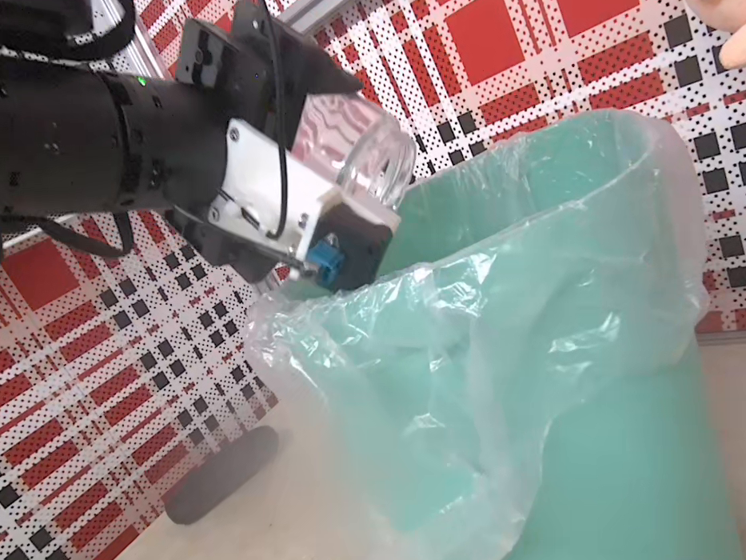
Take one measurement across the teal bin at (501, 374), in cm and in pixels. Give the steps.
True span ≈ 17.0 cm
Opposite edges: (327, 422), (702, 378)
Span in the image = √((702 - 327)² + (422 - 378)²) = 378 px
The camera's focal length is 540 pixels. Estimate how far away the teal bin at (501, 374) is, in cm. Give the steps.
Distance from the camera = focal length · true span / span in the image = 540 · 17.0 / 378 = 24.3 cm
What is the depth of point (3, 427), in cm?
67.8
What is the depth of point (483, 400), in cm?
22.5
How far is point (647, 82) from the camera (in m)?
0.504
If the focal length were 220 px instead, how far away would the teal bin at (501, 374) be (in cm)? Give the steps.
Distance from the camera = focal length · true span / span in the image = 220 · 17.0 / 378 = 9.9 cm
